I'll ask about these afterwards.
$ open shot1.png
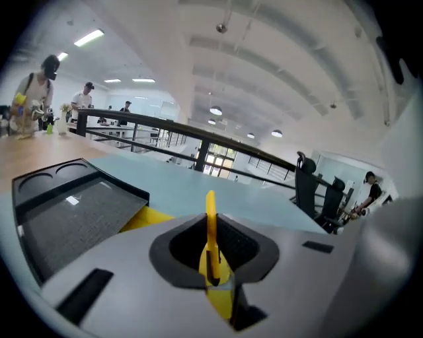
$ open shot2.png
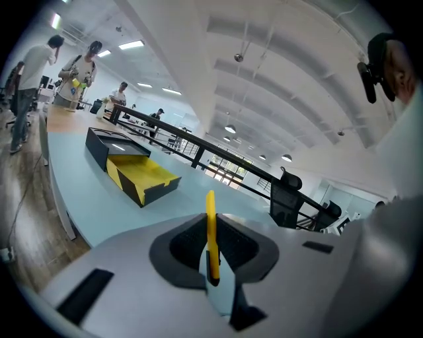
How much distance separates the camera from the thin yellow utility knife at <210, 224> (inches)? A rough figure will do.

4

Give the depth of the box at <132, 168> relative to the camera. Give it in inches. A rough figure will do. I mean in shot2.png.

13

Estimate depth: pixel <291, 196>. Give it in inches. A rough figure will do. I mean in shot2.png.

30

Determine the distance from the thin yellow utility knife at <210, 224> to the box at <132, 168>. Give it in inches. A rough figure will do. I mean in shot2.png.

15

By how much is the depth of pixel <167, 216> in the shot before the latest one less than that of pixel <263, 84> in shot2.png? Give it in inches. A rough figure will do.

87

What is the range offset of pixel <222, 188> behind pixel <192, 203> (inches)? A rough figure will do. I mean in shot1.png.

7

